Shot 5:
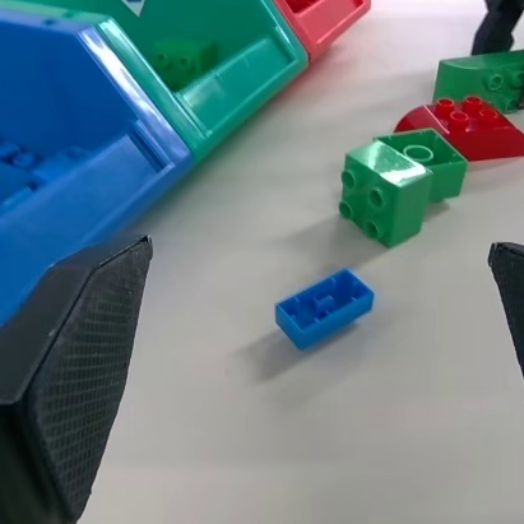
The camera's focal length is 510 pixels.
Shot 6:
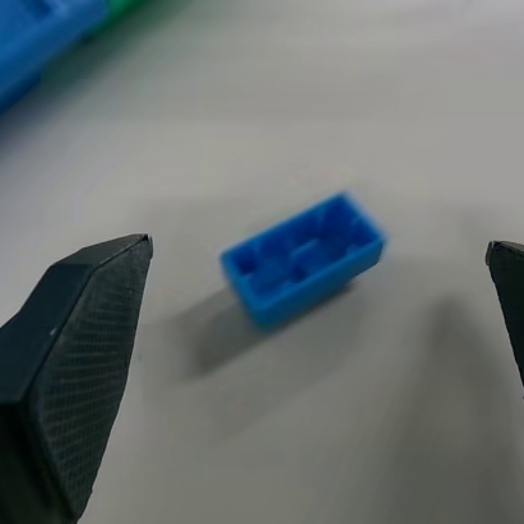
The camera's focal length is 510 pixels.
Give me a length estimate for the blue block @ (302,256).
3.3 cm
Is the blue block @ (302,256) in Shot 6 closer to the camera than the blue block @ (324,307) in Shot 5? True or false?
true
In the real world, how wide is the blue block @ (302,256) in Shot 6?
2.0 cm
